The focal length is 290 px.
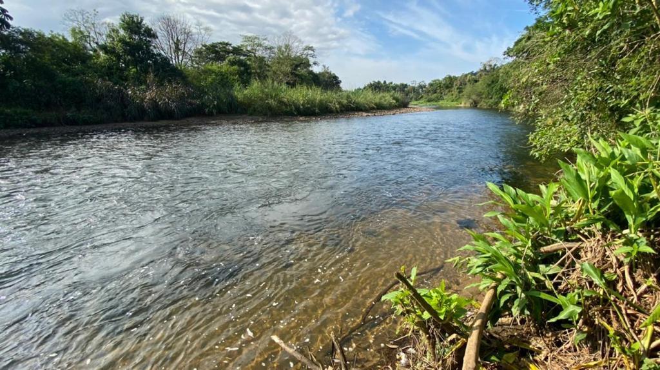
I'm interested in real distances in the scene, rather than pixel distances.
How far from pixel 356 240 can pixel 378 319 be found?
5.69 ft

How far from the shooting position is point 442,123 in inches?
982

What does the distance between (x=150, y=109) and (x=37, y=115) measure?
5.90 meters

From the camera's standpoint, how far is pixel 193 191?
21.7ft

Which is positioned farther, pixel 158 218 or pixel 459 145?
pixel 459 145

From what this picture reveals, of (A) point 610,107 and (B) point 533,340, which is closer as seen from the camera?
(B) point 533,340

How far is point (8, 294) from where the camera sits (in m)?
3.26

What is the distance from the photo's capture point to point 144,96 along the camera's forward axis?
20.8 meters

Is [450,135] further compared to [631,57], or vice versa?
[450,135]

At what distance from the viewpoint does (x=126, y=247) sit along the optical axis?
4242 mm

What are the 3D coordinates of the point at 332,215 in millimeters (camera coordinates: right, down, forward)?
(43, 580, 5457)

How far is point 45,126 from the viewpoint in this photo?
1703cm

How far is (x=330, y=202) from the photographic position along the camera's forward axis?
6113 mm

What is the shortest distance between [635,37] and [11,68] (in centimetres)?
2821

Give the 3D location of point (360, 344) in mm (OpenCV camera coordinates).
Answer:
(275, 1434, 2588)

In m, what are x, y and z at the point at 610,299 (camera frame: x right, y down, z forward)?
(1.52, 0.62, 1.56)

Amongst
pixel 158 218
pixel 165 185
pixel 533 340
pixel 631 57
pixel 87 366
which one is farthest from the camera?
pixel 165 185

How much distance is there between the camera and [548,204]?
7.08 ft

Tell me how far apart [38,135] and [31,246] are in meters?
14.9

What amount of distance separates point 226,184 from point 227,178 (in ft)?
1.61

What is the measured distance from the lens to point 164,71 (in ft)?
83.2

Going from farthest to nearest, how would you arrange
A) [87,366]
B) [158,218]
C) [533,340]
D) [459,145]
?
[459,145]
[158,218]
[87,366]
[533,340]

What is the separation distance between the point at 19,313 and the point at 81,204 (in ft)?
11.2
